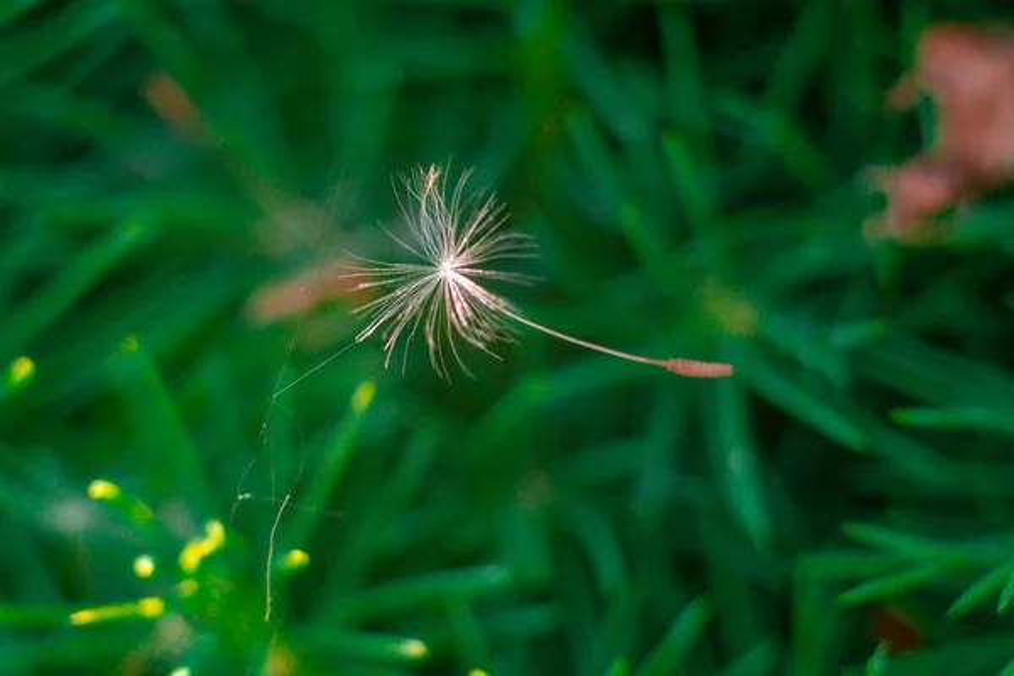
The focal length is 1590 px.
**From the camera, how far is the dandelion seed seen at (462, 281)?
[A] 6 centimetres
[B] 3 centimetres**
[A] 6 centimetres

